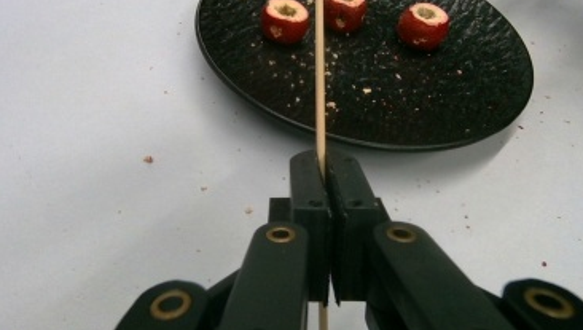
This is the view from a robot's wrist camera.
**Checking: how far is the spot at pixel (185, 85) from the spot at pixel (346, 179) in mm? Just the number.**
144

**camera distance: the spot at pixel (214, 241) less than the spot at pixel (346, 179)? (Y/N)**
N

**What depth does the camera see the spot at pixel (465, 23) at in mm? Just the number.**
243

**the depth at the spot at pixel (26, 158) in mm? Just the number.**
161

